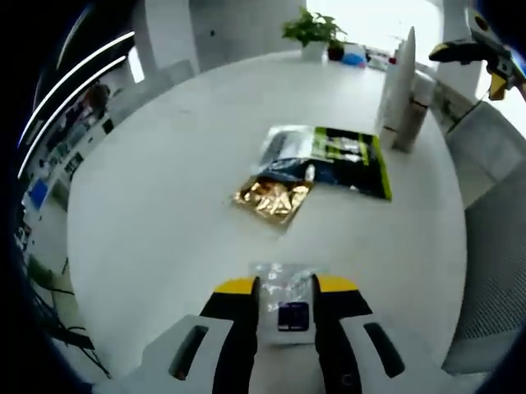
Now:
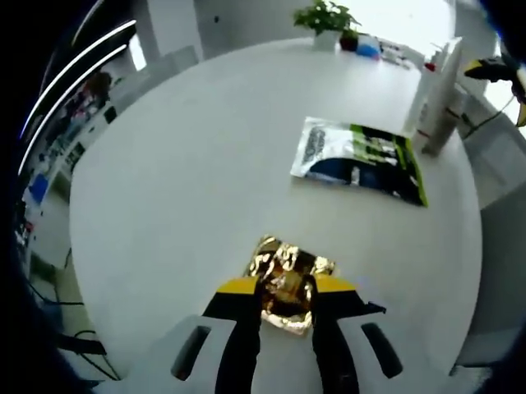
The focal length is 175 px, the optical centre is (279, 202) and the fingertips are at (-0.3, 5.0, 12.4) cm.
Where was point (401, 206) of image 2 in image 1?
[366, 201]
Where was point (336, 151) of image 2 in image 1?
[293, 152]
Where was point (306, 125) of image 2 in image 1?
[271, 130]
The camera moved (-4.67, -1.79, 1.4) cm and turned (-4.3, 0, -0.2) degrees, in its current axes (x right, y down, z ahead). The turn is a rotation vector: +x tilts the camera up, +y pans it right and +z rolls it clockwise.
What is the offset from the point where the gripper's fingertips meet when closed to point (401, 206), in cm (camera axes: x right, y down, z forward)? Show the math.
Match in image 1: (366, 201)
Lens distortion: too large to triangulate
Estimated depth ≈ 14.7 cm
Right of the camera ≈ 12.5 cm
Down from the camera ≈ 0.4 cm
Offset = (right, down, depth) − fingertips = (12.5, 0.4, 14.7) − (-0.3, 5.0, 12.4) = (12.8, -4.6, 2.3) cm
Between the fingers? no
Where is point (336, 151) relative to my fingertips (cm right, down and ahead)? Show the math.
Match in image 1: (293, 152)
Lens distortion: too large to triangulate
Estimated depth ≈ 18.8 cm
Right of the camera ≈ 6.6 cm
Down from the camera ≈ -5.8 cm
Offset = (right, down, depth) − fingertips = (6.6, -5.8, 18.8) − (-0.3, 5.0, 12.4) = (6.9, -10.8, 6.4) cm
Between the fingers? no
